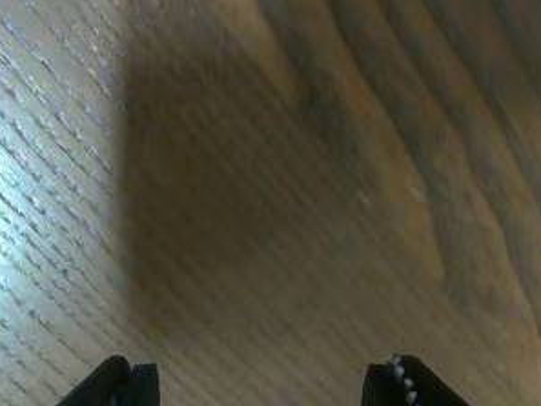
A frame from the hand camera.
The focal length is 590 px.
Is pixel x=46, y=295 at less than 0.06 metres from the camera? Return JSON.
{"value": false}
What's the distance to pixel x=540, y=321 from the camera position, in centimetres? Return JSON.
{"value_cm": 16.2}
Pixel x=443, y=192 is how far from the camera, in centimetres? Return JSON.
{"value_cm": 14.3}
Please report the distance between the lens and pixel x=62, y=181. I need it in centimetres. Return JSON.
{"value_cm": 12.1}
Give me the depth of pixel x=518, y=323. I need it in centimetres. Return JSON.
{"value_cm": 16.0}
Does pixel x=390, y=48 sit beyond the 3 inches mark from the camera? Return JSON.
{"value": true}
